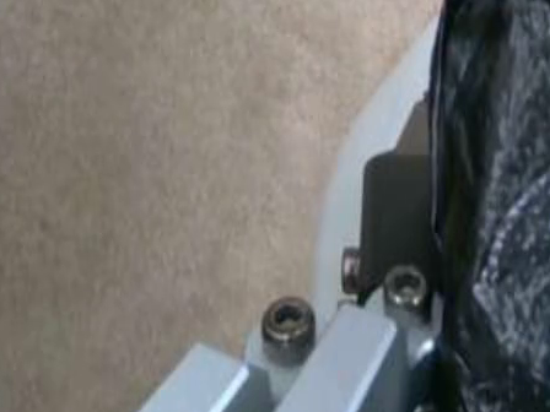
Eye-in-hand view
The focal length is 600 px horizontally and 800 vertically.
> Need depth of the point at (27, 37) from the camera. Give it in meters.
0.526
> Need depth of the point at (157, 308) from the camera. Give it in meters.
0.501
> Need depth of the point at (305, 39) from the camera. Give it in meters.
0.620
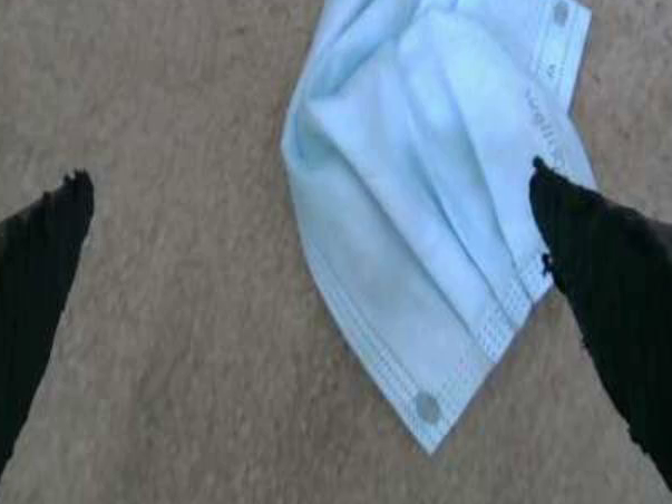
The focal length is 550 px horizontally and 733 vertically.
> Need depth of the point at (70, 120) from the camera. Give it in meters.
0.169
> Need depth of the blue face mask seen at (434, 161) from the camera. Give it in meters.
0.165
> Need depth of the point at (545, 3) from the camera. Give it in meters.
0.192
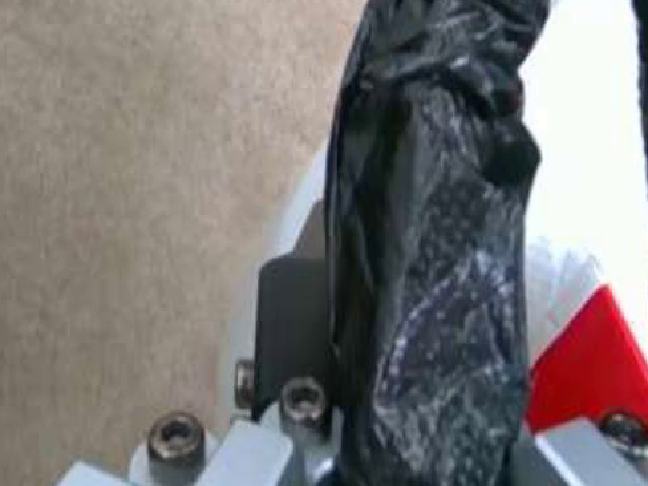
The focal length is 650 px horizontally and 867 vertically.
> Need depth of the trash bin seen at (607, 102) from the camera. Give it in meters.
0.158
> Need depth of the red-white wrapper seen at (592, 368) from the camera. Give it in meters.
0.162
> Need depth of the point at (252, 129) from the camera. Give it in meters.
0.603
